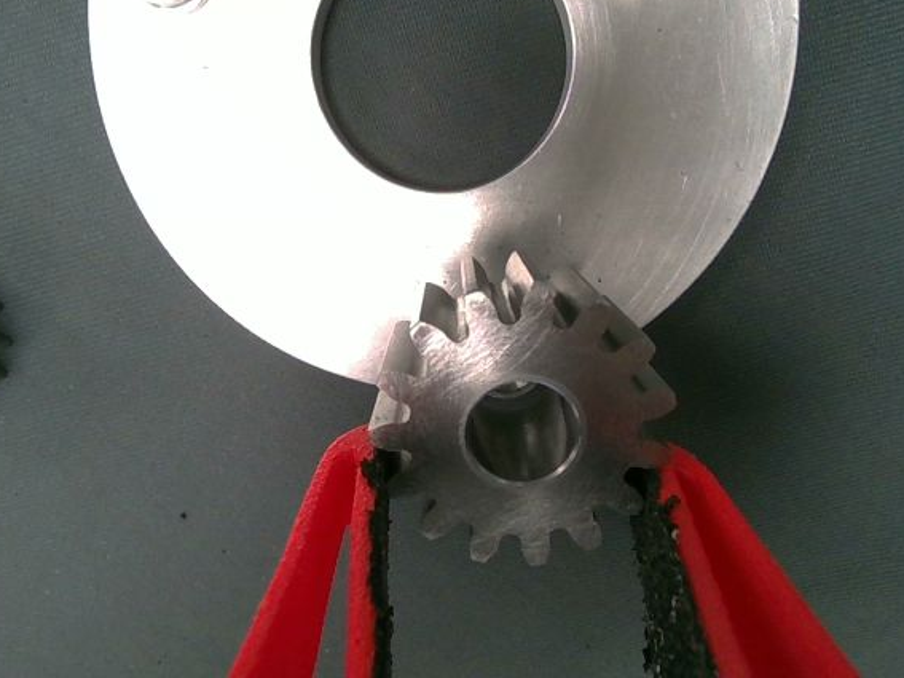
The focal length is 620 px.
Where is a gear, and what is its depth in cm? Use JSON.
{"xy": [525, 447], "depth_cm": 8.9}
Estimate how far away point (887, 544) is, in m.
0.15
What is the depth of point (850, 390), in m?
0.14
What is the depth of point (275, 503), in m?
0.15
